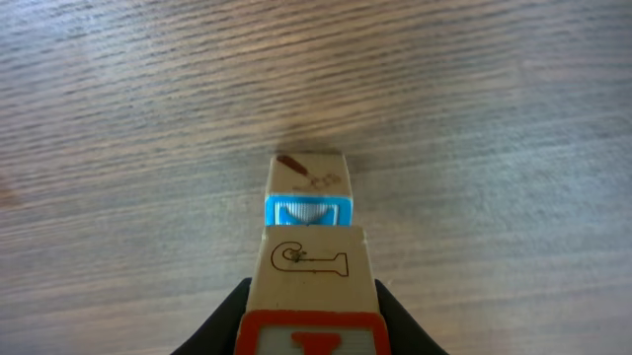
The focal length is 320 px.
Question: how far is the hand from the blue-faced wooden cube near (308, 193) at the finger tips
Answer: 3.2 cm

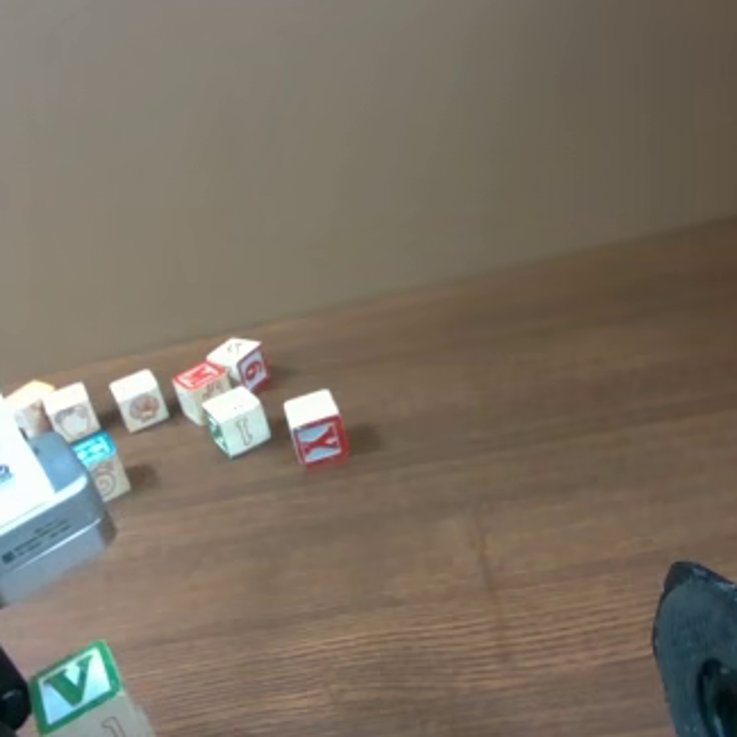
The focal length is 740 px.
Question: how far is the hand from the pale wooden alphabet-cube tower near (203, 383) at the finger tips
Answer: 41.5 cm

